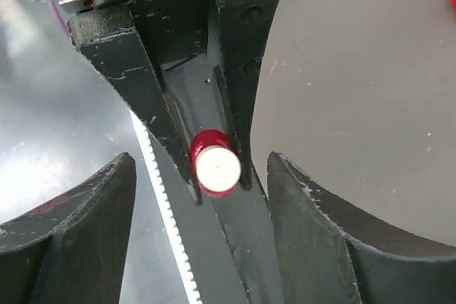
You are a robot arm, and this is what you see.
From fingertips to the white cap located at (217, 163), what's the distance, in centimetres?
1.0 centimetres
